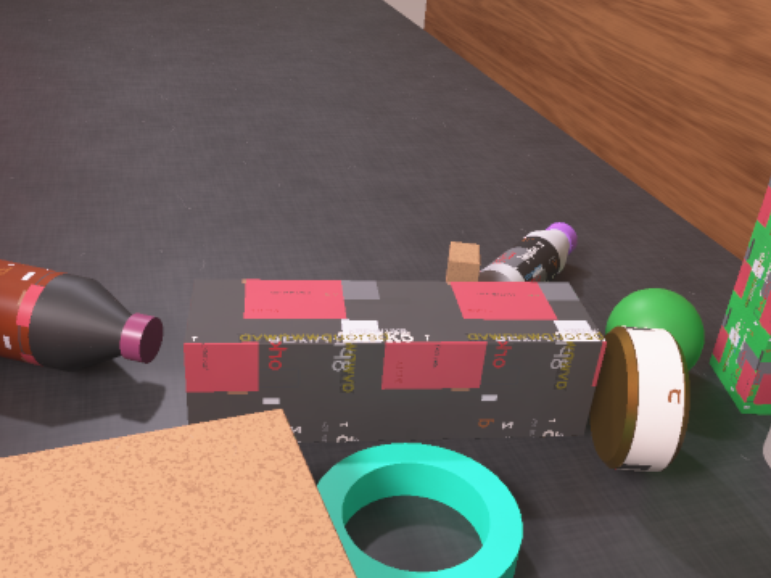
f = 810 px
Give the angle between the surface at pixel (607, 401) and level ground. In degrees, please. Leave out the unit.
90
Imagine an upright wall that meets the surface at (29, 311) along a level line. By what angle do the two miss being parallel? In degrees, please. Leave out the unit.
40
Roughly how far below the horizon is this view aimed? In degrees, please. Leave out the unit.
29
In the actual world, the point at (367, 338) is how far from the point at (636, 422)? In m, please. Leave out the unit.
0.156
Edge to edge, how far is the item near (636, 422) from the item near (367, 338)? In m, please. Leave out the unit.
0.004
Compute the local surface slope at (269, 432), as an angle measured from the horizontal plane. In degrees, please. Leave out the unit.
0
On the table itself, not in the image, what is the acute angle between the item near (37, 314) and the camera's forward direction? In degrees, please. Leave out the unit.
78
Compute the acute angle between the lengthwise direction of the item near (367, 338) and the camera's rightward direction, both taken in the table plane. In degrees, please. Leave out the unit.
7
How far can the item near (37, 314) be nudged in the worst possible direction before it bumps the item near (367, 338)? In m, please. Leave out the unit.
0.023
